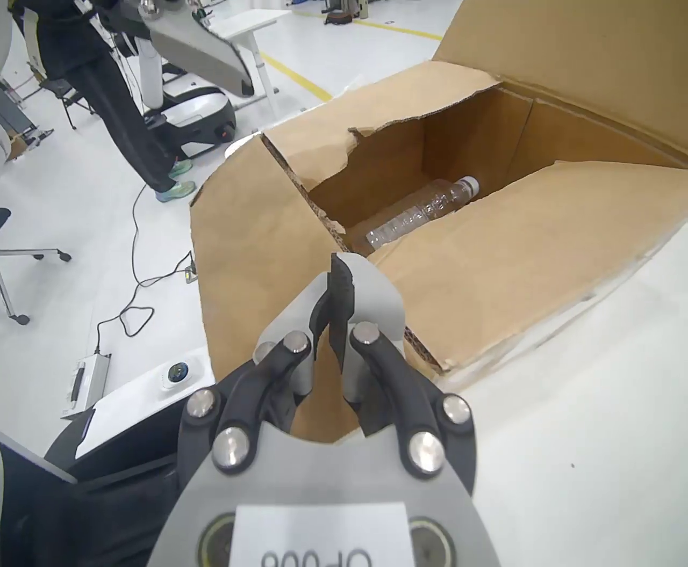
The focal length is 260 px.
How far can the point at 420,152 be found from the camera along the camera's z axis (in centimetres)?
37.7

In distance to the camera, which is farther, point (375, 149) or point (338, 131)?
point (375, 149)

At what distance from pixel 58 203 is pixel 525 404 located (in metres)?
3.14

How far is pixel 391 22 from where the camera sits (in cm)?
287.5

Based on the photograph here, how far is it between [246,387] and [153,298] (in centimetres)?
140.9

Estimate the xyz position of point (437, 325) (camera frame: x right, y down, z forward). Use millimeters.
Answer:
(51, 29, 134)

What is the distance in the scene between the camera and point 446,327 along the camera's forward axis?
13.2 centimetres

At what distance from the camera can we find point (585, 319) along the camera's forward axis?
26.1 centimetres

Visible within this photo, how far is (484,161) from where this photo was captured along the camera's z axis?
0.30 meters

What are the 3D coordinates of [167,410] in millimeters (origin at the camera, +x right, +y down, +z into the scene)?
(-370, 303, 531)

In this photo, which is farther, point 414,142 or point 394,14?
point 394,14

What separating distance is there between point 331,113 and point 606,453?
405mm

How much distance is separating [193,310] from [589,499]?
4.079 feet

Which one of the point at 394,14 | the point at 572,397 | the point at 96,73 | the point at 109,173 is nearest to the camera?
the point at 572,397

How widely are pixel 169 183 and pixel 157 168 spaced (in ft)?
0.34

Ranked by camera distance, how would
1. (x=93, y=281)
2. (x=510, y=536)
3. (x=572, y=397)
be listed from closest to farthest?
(x=510, y=536) → (x=572, y=397) → (x=93, y=281)

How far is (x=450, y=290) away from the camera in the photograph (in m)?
0.15

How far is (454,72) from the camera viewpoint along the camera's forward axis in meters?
0.27

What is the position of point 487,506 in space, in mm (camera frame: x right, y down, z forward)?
(120, 194, 194)

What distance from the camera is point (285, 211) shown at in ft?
0.65

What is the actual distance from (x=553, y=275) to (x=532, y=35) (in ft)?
0.78

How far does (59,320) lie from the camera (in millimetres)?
1238

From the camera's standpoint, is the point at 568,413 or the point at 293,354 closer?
the point at 293,354
